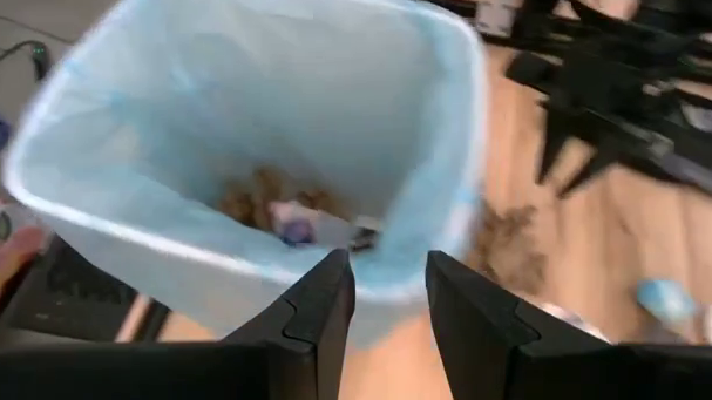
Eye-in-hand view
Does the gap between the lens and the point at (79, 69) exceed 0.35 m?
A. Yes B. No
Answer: B.
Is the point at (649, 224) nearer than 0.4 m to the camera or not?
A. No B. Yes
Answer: A.
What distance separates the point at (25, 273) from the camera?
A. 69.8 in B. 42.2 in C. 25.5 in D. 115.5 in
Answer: B.
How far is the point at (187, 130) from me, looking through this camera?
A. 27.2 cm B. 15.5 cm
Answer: A.
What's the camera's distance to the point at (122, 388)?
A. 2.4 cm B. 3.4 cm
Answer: B.
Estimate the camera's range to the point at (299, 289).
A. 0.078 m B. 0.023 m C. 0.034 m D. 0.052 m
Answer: A.
